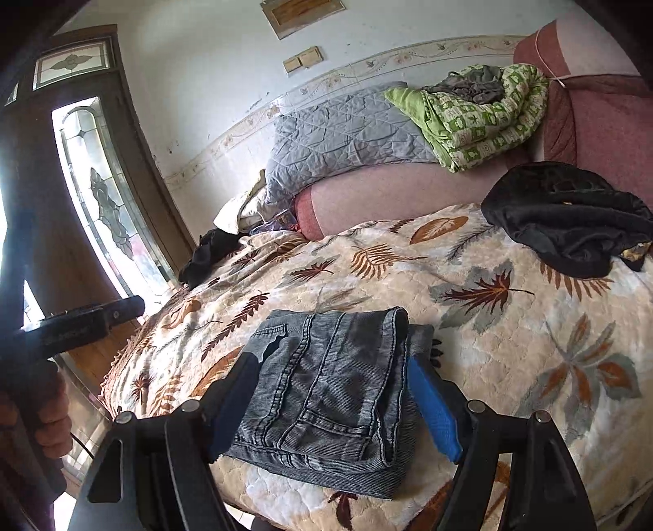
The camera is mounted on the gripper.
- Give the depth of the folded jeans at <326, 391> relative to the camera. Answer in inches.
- 8.8 in
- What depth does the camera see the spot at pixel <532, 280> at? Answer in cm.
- 27.5 cm
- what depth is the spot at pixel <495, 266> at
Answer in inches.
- 13.1 in
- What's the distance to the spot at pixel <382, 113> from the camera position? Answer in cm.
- 60.9 cm
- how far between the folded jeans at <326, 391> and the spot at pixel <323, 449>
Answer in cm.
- 6.1 cm
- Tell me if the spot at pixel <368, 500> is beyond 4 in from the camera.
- Yes
